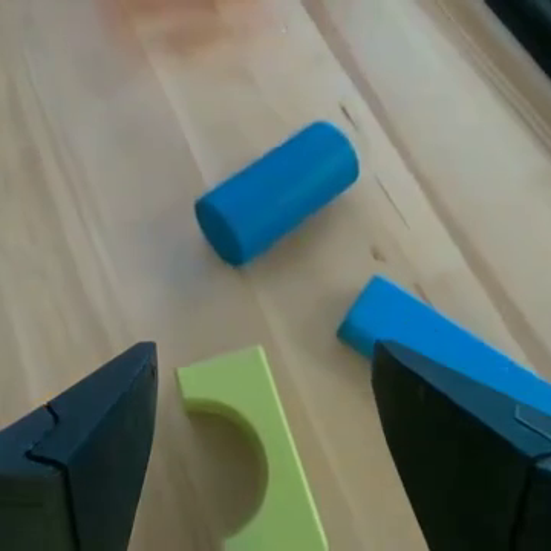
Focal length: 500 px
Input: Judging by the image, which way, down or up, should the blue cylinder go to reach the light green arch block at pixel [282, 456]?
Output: Down
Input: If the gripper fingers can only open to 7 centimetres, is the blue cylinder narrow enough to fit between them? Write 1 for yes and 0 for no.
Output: 1
